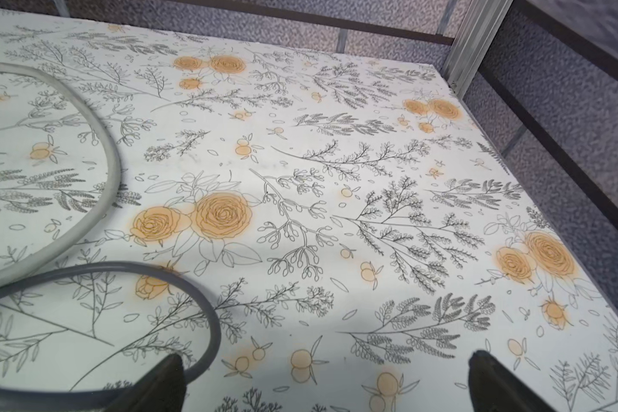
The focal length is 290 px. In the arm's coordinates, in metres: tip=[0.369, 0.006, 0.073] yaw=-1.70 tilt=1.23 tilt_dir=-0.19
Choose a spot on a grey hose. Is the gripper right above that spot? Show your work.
Grey hose: pixel (157, 274)
Where the gripper would land: (304, 409)
Error right in the picture ≈ -0.089 m
Error up in the picture ≈ 0.057 m
Picture right, in the arm's axes = (cos(yaw), sin(yaw)) = (cos(-1.70), sin(-1.70)) = (-0.129, -0.992)
Picture up, in the arm's axes = (-sin(yaw), cos(yaw)) = (0.992, -0.129)
Move = error right × picture right + error up × picture up = -0.089 × (-0.129, -0.992) + 0.057 × (0.992, -0.129) = (0.068, 0.081) m
Goal = tip + move = (0.369, 0.006) + (0.068, 0.081) = (0.437, 0.087) m
Distance to move = √(0.068² + 0.081²) = 0.106 m
Lined up (within 0.02 m)? 0.106 ≥ 0.02, so no
